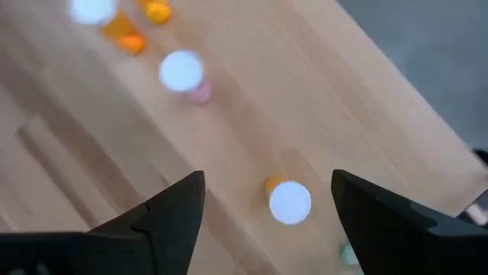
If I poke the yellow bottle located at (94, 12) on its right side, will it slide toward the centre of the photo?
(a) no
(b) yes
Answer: a
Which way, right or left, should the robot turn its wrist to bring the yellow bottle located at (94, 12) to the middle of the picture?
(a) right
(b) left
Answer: b
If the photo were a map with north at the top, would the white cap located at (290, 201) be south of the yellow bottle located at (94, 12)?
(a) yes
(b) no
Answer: a
